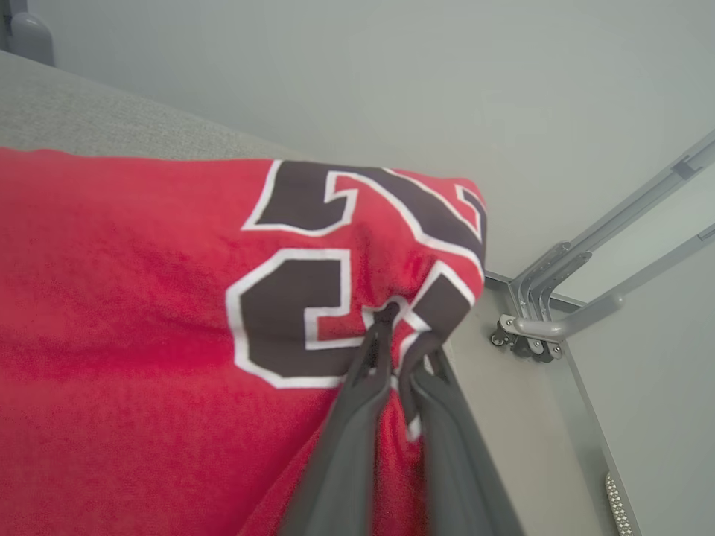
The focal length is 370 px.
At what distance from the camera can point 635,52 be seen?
1.547ft

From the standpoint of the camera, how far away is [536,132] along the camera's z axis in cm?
56.4

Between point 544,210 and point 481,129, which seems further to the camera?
point 544,210

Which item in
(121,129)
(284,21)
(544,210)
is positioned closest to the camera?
(121,129)

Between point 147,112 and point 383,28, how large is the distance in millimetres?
332

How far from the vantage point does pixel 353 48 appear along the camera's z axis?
19.25 inches

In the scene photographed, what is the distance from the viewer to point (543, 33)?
1.521 feet

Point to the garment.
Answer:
(105,297)

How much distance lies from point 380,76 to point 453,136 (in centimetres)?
14.3

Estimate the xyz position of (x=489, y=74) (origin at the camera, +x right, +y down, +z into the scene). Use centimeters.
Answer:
(18.0, -26.4, 50.5)

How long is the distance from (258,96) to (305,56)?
0.294 ft

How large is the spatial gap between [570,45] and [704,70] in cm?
21.3

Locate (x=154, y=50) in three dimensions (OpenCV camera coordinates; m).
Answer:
(-0.254, -0.273, 0.502)

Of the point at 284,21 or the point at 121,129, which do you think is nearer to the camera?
the point at 121,129

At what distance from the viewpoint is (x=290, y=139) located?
0.59 metres

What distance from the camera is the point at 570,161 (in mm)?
600

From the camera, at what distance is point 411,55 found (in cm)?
49.2

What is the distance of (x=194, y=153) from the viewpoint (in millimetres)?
252
